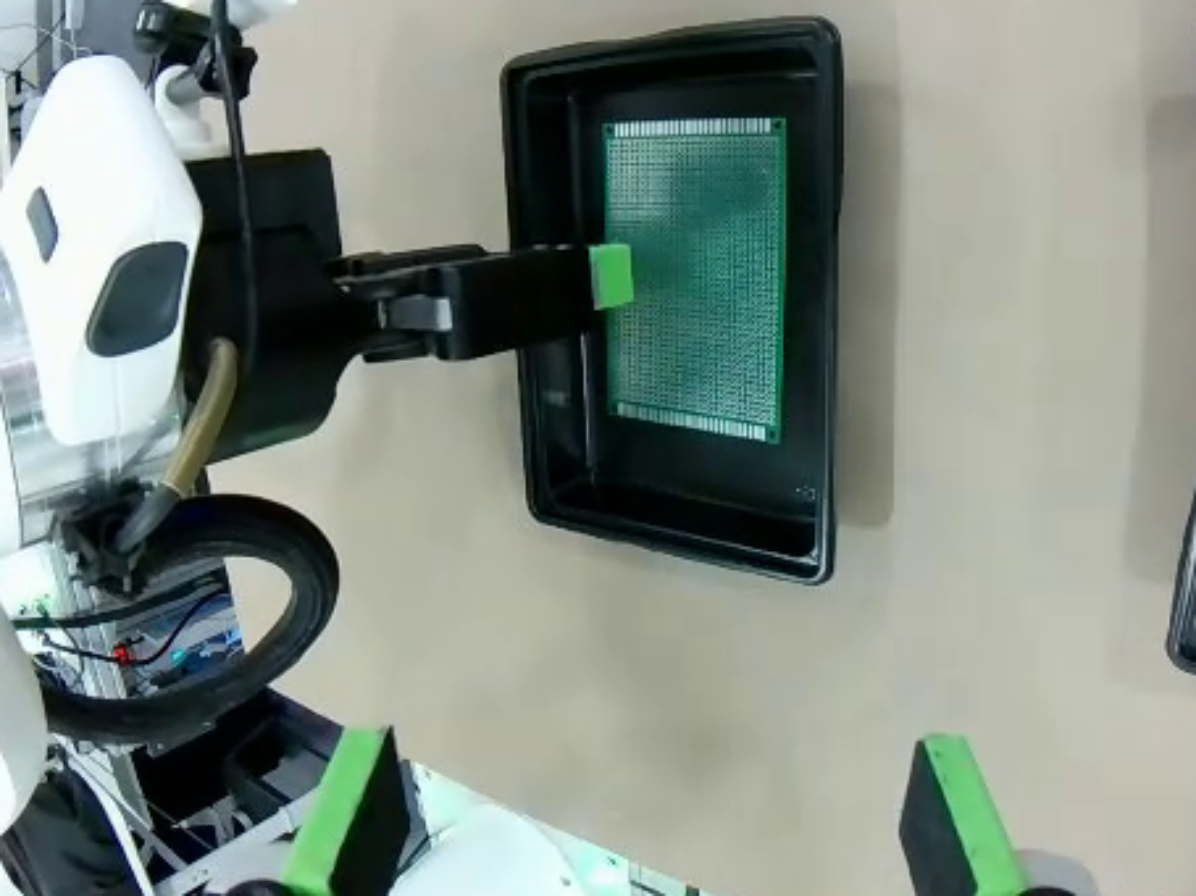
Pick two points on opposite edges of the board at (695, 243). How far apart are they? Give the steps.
Physical size ≈ 12.0 cm
Opposite edges: (695, 119), (695, 429)
Apparent size = 429 - 119 = 310 px
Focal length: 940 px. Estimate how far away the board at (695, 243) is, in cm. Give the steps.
Distance = focal length × physical size / apparent size = 940 × 12.0 / 310 = 36.4 cm
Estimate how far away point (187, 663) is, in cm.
194.9
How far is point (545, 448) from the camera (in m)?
0.388
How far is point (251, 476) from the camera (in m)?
0.591
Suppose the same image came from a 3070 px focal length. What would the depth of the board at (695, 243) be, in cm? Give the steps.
Distance = focal length × physical size / apparent size = 3070 × 12.0 / 310 = 118.8 cm
